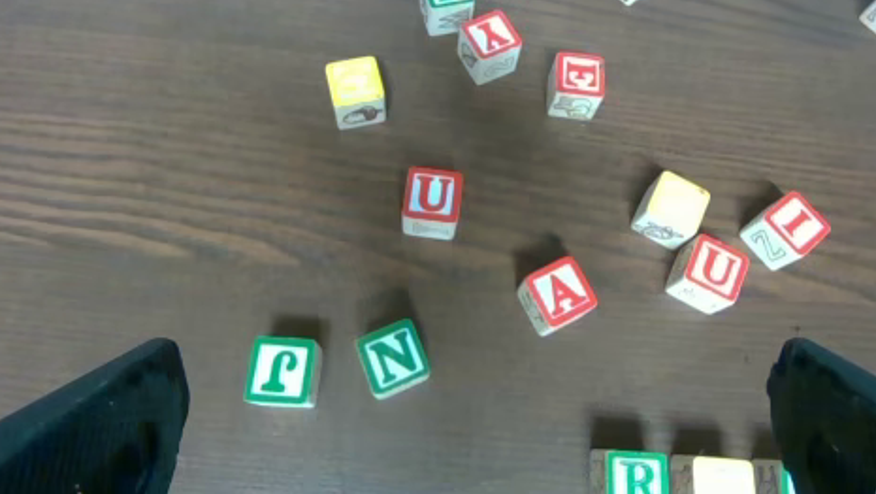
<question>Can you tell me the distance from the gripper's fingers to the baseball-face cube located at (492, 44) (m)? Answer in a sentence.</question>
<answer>The baseball-face cube located at (492, 44) lies roughly 0.304 metres from the fingertips.</answer>
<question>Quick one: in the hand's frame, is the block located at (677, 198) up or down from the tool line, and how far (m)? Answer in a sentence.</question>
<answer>The up/down offset of the block located at (677, 198) from the tool axis, in the gripper's own frame, is 0.101 metres down.</answer>
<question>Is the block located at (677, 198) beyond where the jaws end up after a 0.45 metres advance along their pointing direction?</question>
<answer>No</answer>
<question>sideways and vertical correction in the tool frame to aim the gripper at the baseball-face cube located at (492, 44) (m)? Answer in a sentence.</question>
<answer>The sideways and vertical offset from the gripper's axis to the baseball-face cube located at (492, 44) is 0.011 metres to the right and 0.031 metres down.</answer>
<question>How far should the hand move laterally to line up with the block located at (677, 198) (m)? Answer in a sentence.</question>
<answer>The side-to-side move that centers the gripper on the block located at (677, 198) is 0.116 metres to the right.</answer>
